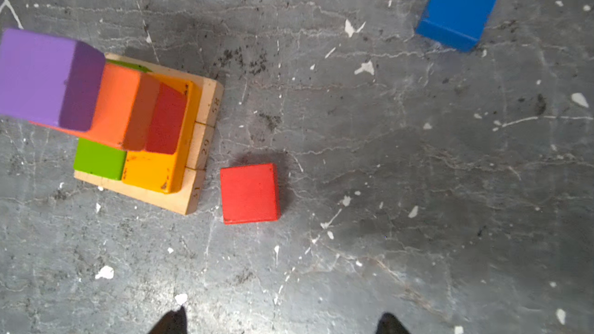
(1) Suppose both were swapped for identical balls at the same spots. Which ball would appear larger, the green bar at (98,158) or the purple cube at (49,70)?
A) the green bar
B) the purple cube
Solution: B)
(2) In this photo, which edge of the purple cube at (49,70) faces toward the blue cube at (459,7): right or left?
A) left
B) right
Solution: B)
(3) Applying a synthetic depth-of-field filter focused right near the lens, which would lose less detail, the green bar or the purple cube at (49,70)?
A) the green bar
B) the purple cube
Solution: B)
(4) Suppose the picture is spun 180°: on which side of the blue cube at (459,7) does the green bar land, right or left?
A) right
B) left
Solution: A)
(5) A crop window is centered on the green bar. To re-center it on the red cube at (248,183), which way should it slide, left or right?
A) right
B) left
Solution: A)
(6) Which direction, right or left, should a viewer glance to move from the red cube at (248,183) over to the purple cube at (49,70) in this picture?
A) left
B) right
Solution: A)
